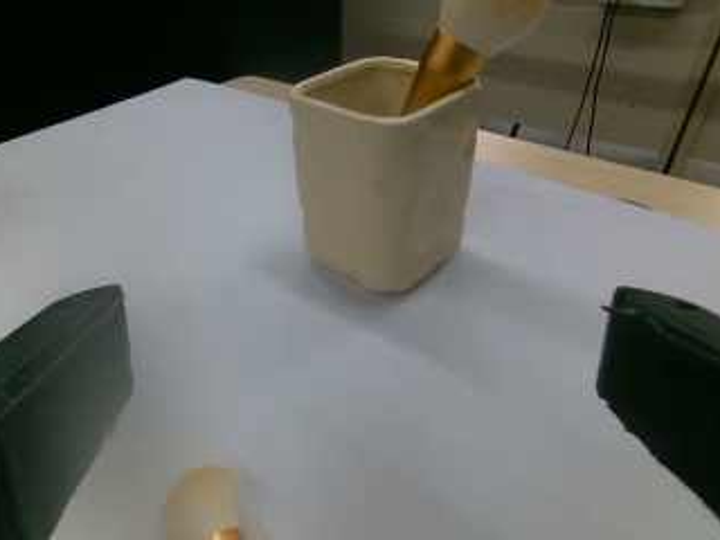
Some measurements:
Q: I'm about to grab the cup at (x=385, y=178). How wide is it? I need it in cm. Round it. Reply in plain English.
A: A gripper closing on the cup at (x=385, y=178) needs an opening of about 9 cm.
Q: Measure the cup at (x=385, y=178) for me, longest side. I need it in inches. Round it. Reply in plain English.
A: The maximum extent of the cup at (x=385, y=178) is roughly 5 in.
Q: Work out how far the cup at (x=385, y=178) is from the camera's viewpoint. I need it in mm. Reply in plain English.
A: The cup at (x=385, y=178) lies at roughly 231 mm from the camera.
